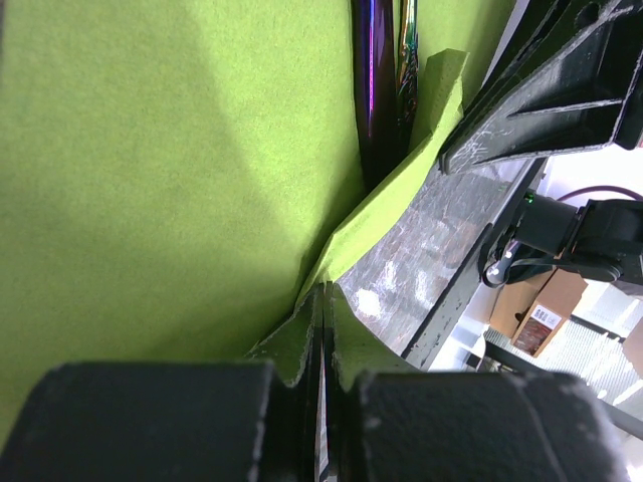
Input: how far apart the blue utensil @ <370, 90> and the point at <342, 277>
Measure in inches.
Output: 3.1
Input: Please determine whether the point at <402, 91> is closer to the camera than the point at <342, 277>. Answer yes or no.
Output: yes
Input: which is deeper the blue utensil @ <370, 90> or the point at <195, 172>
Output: blue utensil @ <370, 90>
